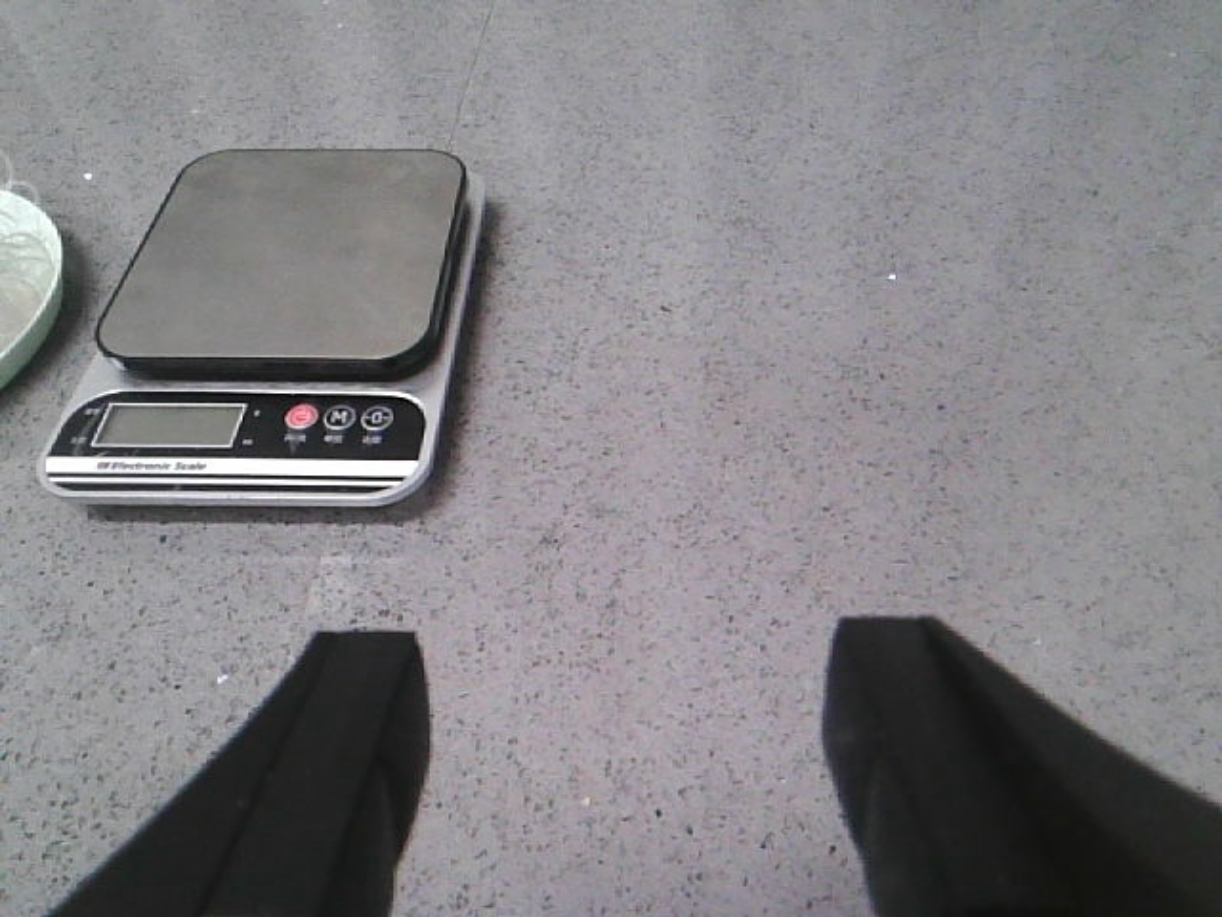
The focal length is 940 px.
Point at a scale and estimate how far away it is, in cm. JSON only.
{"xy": [281, 319], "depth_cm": 38.0}
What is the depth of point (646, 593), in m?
0.335
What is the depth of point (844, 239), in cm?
45.9
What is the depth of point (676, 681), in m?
0.313
